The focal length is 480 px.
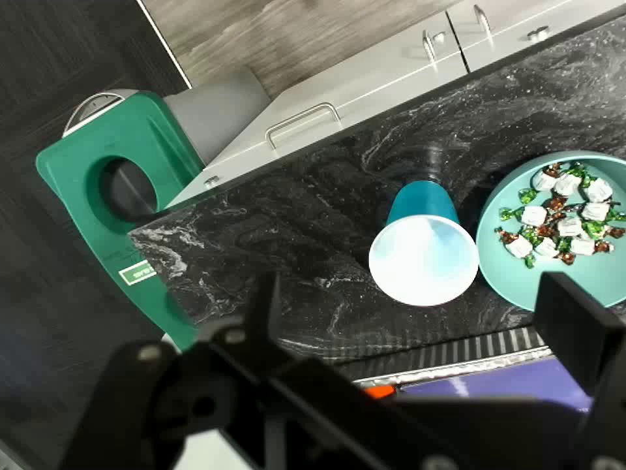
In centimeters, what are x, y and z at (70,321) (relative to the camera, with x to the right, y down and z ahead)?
(-115.9, 41.3, 229.5)

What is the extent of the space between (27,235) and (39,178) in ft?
1.055

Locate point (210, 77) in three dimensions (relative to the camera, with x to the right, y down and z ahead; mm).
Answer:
(-312, -482, 1468)

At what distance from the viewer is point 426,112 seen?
19.34 inches

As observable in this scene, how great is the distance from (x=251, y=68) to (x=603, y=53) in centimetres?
113.4

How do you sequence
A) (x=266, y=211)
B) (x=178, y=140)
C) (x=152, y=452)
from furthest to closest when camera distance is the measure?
(x=178, y=140), (x=266, y=211), (x=152, y=452)

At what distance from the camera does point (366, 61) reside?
1.027 meters

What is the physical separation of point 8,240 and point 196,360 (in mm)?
2373

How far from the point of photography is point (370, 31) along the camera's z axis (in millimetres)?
1303

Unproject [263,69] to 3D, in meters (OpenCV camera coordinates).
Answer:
(-0.147, -0.489, 1.416)

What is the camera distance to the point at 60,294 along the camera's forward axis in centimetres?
220.9

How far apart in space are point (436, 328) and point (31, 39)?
64.47 inches

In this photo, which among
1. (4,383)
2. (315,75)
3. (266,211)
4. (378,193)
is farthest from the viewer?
(4,383)

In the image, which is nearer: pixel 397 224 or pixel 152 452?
pixel 152 452

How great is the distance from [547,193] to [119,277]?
2.579 feet

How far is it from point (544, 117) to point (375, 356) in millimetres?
383

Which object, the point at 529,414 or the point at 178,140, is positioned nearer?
the point at 529,414

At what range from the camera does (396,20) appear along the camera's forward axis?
4.192ft

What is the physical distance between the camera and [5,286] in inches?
88.91

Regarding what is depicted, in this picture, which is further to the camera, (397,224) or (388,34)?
(388,34)

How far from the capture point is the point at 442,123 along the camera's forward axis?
1.620ft

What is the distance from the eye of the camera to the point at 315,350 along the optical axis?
698 mm

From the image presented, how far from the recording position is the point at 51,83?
5.430ft
